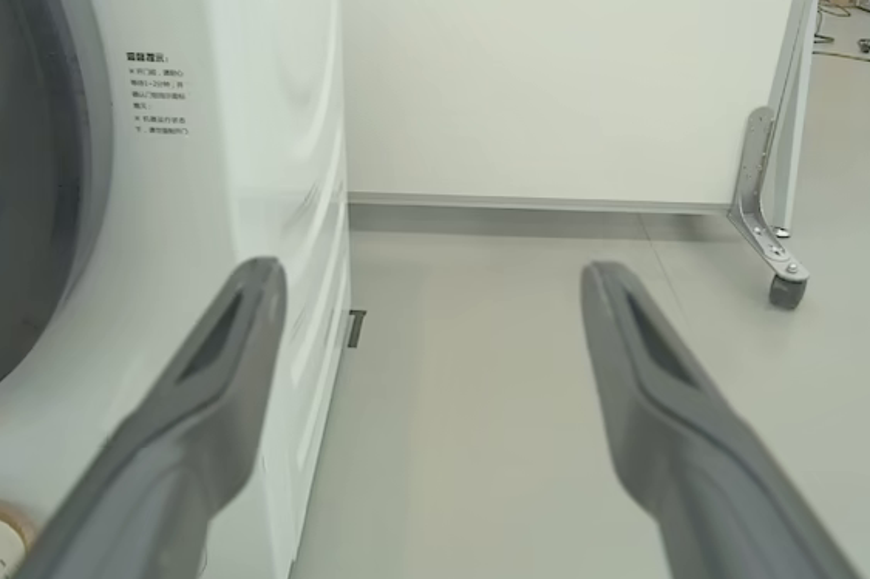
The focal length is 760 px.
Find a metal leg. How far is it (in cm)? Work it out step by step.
Pixel: (793, 277)
Opposite edges: (744, 134), (781, 306)
Size in the image = sqrt((781 - 744)^2 + (306 - 134)^2) = 176 px
Real size ≈ 24.5 cm
Distance from the camera = focal length * real size / size in the image = 760 * 24.5 / 176 = 105.8 cm
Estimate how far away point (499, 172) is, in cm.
108.3
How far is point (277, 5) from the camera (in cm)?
48.0
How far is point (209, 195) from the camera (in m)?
0.42
